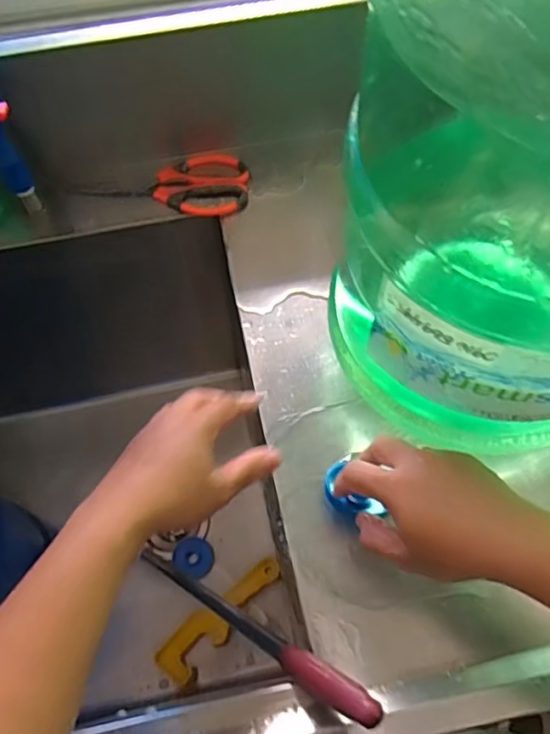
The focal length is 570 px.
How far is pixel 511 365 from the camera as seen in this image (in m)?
0.34

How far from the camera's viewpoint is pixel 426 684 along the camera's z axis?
506 millimetres

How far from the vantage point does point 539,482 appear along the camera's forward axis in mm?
477

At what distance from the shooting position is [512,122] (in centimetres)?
20.8

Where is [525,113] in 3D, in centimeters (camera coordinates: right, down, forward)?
(8.9, -9.0, 20.1)

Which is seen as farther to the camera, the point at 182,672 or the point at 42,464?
the point at 42,464

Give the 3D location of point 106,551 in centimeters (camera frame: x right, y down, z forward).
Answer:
(-10.0, 10.9, 33.5)

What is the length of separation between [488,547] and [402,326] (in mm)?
145

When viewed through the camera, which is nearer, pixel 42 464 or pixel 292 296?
pixel 292 296

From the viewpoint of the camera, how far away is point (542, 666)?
0.42 metres

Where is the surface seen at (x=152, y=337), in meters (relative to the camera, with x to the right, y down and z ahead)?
(-0.271, -0.065, 1.251)

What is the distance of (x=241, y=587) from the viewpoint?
0.77 metres

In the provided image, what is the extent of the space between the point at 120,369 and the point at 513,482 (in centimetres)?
91.0

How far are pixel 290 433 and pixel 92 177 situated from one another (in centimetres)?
38.3

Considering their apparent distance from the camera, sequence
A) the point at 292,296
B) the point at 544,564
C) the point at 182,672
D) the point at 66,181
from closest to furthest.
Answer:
the point at 544,564 < the point at 292,296 < the point at 66,181 < the point at 182,672

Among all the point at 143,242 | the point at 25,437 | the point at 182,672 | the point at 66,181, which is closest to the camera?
the point at 66,181

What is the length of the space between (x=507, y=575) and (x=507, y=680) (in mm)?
135

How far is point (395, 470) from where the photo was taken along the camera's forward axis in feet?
1.25

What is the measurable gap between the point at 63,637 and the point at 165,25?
0.53 metres

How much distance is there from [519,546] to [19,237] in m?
0.59

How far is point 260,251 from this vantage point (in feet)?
1.98

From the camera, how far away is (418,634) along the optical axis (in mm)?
511
